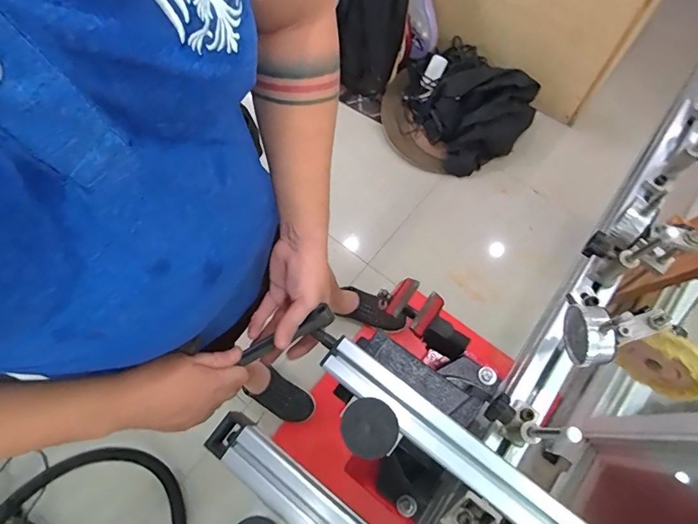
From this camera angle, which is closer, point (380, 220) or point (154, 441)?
point (154, 441)

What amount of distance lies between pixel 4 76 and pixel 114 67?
1.68 inches

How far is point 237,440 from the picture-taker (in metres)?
0.41

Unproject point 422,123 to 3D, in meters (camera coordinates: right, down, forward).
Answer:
(0.278, -0.518, 1.594)

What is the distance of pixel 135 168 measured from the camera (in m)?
0.24

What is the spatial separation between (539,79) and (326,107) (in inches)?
52.96

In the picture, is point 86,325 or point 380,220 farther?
point 380,220

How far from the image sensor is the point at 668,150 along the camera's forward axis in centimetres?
55.5

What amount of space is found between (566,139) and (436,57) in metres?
0.59

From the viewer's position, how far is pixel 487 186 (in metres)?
1.56

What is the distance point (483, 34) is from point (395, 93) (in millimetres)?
369

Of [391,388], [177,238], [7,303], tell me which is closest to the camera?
[7,303]

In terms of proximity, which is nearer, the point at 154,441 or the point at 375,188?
the point at 154,441

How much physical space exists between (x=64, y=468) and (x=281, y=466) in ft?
3.39

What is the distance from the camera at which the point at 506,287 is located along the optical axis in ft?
4.67

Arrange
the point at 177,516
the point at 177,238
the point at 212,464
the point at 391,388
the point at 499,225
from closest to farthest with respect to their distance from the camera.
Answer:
the point at 177,238 → the point at 391,388 → the point at 177,516 → the point at 212,464 → the point at 499,225

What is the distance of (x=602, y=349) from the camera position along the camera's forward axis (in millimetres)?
369

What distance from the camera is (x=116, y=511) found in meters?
1.25

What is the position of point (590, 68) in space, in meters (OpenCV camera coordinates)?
(0.772, -0.621, 1.360)

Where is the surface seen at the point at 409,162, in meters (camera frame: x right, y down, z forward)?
(0.230, -0.378, 1.611)

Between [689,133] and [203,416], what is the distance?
0.72 m

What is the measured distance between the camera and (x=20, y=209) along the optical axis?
0.20 meters

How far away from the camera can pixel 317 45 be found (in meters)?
0.41
